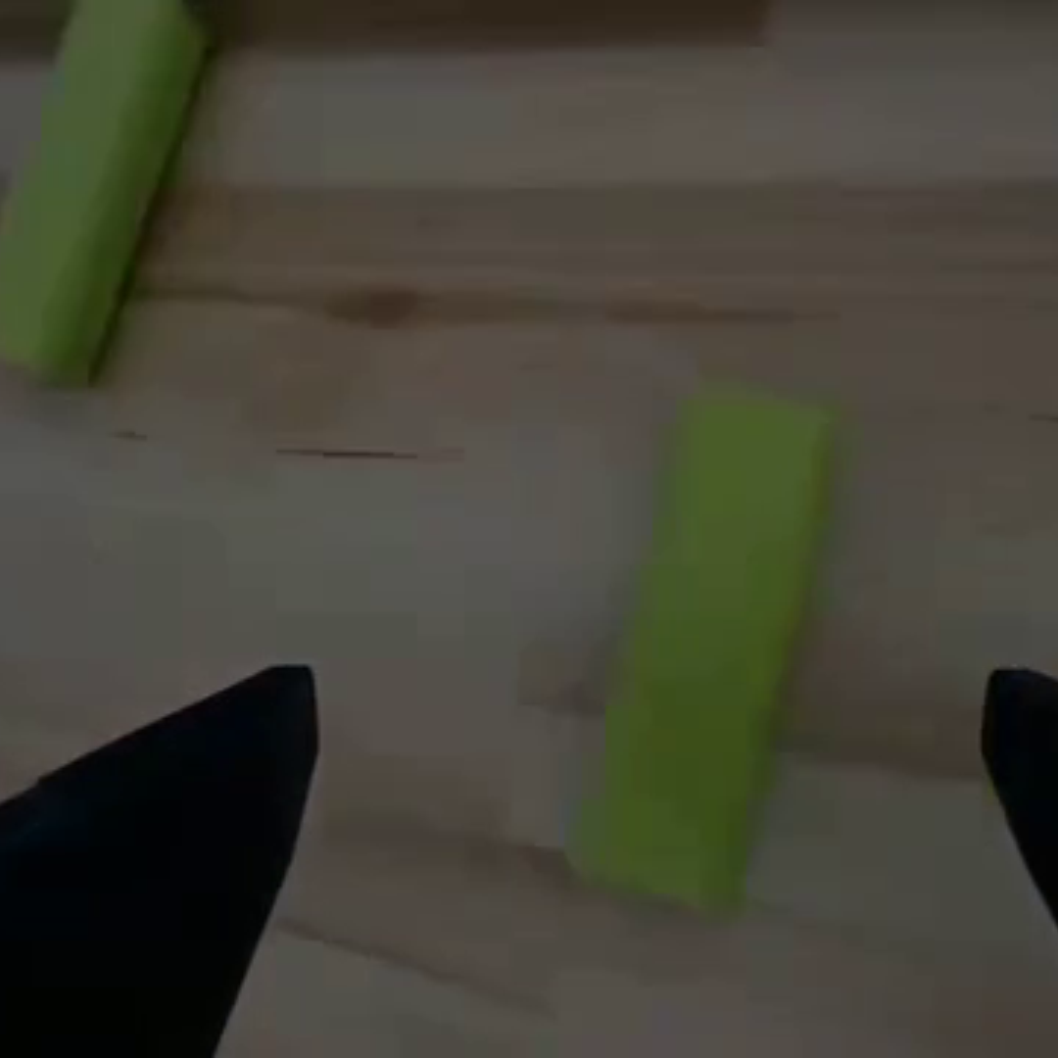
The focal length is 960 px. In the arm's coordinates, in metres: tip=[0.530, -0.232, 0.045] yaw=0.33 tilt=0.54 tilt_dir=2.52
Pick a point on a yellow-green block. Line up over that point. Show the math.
Yellow-green block: at (706, 648)
Spot straight below the gripper: (712, 675)
Error right in the picture ≈ -0.002 m
Error up in the picture ≈ 0.005 m
Picture right, in the arm's axes = (cos(yaw), sin(yaw)) = (cos(0.33), sin(0.33)) = (0.946, 0.324)
Picture up, in the arm's axes = (-sin(yaw), cos(yaw)) = (-0.324, 0.946)
Move = error right × picture right + error up × picture up = -0.002 × (0.946, 0.324) + 0.005 × (-0.324, 0.946) = (-0.004, 0.004) m
Target = tip + move = (0.530, -0.232) + (-0.004, 0.004) = (0.526, -0.228) m
Length of the move = √((-0.004)² + 0.004²) = 0.006 m
Lined up to begin with (within 0.02 m)? 0.006 < 0.02, so yes
